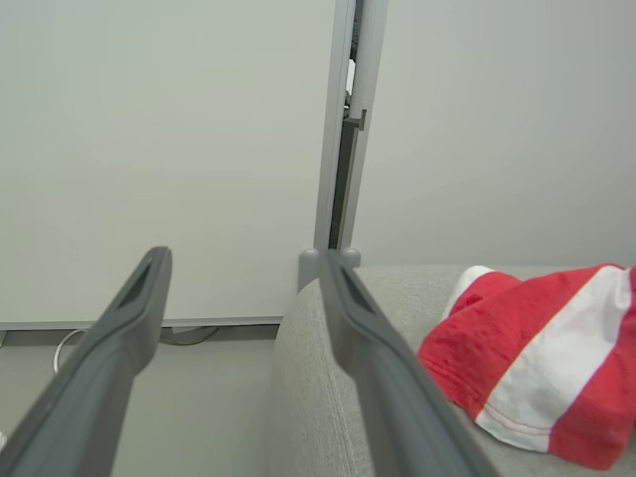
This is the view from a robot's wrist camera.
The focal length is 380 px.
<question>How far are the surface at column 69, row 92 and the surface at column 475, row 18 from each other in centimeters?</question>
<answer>They're about 64.0 cm apart.</answer>
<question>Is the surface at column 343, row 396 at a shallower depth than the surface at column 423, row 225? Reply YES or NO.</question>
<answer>YES</answer>
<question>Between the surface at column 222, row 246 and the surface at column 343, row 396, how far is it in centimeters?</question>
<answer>~46.2 cm</answer>
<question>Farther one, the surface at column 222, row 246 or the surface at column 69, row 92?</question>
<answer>The more distant is the surface at column 222, row 246.</answer>
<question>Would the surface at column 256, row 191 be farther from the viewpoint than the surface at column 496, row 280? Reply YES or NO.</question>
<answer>YES</answer>
